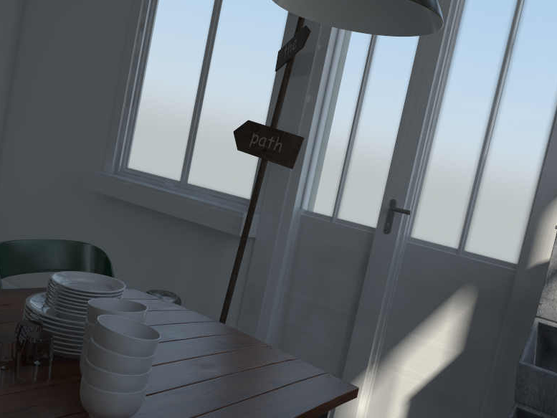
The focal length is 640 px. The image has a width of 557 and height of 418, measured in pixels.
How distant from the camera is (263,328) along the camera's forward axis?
361 cm

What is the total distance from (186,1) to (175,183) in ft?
3.99

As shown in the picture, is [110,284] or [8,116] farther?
[8,116]

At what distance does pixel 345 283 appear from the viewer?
3.37 m

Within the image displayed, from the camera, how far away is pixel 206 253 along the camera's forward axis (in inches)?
154

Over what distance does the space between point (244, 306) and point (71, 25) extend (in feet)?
8.85

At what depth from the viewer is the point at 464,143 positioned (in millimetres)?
3053

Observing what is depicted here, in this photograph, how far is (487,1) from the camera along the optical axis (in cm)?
304

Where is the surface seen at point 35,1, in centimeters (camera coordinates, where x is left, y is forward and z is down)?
(198, 521, -169)

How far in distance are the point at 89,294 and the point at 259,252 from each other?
2035 mm

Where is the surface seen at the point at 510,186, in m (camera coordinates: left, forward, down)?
(-1.06, 2.91, -0.10)

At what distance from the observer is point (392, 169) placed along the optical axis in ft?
10.4

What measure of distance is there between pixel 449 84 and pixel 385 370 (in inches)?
57.1

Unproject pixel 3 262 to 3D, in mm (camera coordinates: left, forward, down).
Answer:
(1126, 2591, 218)

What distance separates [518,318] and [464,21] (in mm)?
1426

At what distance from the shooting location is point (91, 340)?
1327 millimetres

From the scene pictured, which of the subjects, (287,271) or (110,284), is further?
(287,271)

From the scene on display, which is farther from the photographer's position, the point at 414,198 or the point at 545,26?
the point at 414,198

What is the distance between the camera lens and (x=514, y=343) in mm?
2776

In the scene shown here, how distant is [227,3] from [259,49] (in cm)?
43

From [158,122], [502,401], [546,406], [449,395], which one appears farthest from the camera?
[158,122]

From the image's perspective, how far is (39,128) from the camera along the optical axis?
507 cm

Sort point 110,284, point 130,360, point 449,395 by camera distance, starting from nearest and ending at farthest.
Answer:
point 130,360 < point 110,284 < point 449,395
